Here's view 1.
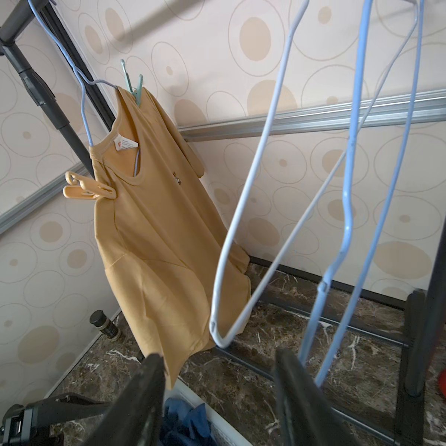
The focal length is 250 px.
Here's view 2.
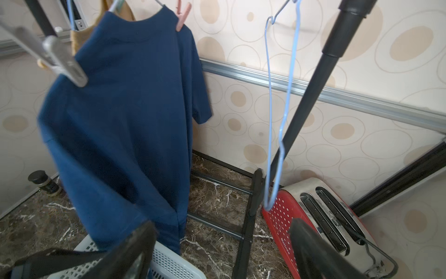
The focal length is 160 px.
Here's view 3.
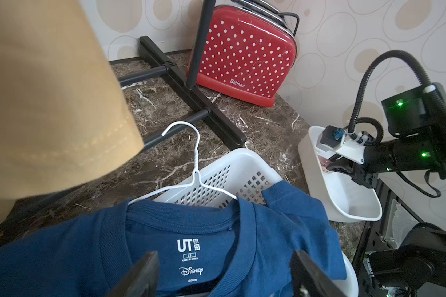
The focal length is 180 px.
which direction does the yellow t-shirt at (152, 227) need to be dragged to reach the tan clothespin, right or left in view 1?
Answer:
left
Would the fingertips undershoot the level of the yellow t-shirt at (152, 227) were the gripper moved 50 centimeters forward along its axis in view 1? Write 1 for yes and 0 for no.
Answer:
0
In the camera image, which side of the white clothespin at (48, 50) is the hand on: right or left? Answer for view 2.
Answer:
right
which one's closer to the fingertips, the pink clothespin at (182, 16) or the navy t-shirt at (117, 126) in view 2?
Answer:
the navy t-shirt
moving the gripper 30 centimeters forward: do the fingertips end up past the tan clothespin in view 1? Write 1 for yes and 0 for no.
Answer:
1
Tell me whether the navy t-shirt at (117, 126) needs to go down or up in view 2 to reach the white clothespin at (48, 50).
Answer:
up
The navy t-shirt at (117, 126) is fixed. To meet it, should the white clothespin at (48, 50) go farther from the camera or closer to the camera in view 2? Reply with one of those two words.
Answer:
farther
